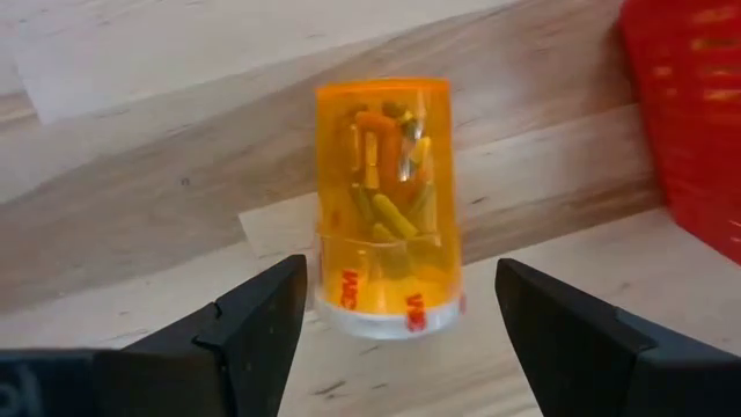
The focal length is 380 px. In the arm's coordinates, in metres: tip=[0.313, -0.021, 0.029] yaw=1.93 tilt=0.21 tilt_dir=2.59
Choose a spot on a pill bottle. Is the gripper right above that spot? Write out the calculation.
Pill bottle: pixel (388, 202)
Spot straight below the gripper: (407, 277)
Gap right in the picture ≈ -0.007 m
Gap up in the picture ≈ 0.024 m
Picture right, in the arm's axes = (cos(yaw), sin(yaw)) = (cos(1.93), sin(1.93)) = (-0.352, 0.936)
Picture up, in the arm's axes = (-sin(yaw), cos(yaw)) = (-0.936, -0.352)
Move = gap right × picture right + gap up × picture up = -0.007 × (-0.352, 0.936) + 0.024 × (-0.936, -0.352) = (-0.020, -0.015) m
Goal = tip + move = (0.313, -0.021) + (-0.020, -0.015) = (0.293, -0.036) m
Distance to move = √((-0.020)² + (-0.015)²) = 0.025 m
Lined up (within 0.02 m)? 0.025 ≥ 0.02, so no
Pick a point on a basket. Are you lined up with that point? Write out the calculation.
Basket: pixel (689, 116)
Spot straight below the gripper: (407, 277)
Gap right in the picture ≈ 0.088 m
Gap up in the picture ≈ 0.046 m
Picture right, in the arm's axes = (cos(yaw), sin(yaw)) = (cos(1.93), sin(1.93)) = (-0.352, 0.936)
Picture up, in the arm's axes = (-sin(yaw), cos(yaw)) = (-0.936, -0.352)
Move = gap right × picture right + gap up × picture up = 0.088 × (-0.352, 0.936) + 0.046 × (-0.936, -0.352) = (-0.074, 0.066) m
Goal = tip + move = (0.313, -0.021) + (-0.074, 0.066) = (0.239, 0.045) m
Distance to move = √((-0.074)² + 0.066²) = 0.099 m
Lined up (within 0.02 m)? 0.099 ≥ 0.02, so no
